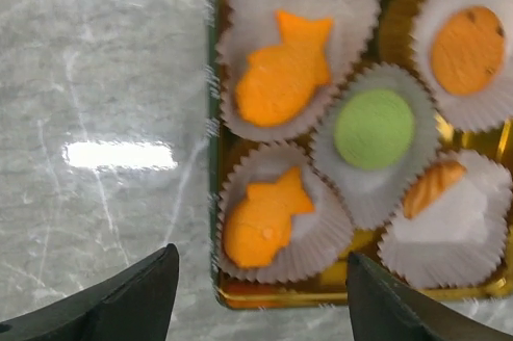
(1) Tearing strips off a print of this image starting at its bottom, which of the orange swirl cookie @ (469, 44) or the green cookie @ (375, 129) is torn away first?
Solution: the green cookie
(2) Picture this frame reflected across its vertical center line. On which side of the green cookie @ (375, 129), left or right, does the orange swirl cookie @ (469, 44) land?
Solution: left
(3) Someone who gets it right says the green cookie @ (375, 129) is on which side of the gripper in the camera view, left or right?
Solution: right
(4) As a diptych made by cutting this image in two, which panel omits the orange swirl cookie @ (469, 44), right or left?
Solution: left
